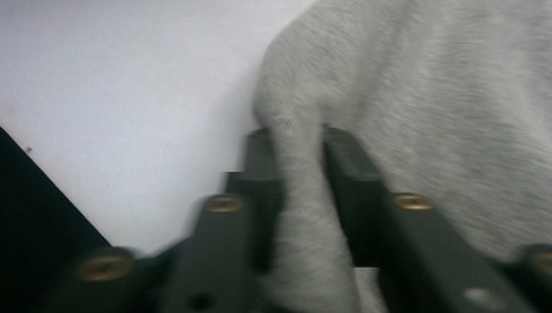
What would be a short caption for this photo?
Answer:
Gripper pinching grey fabric
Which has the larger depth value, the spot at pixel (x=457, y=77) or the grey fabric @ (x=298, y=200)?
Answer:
The spot at pixel (x=457, y=77)
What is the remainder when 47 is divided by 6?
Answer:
The remainder is 5.
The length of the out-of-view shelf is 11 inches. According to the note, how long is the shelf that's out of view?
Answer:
11 inches
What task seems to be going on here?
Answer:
Grasping a piece of cloth
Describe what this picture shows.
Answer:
A dark gripper with brass-coloured screws holds a fold of grey fabric over a pale surface.
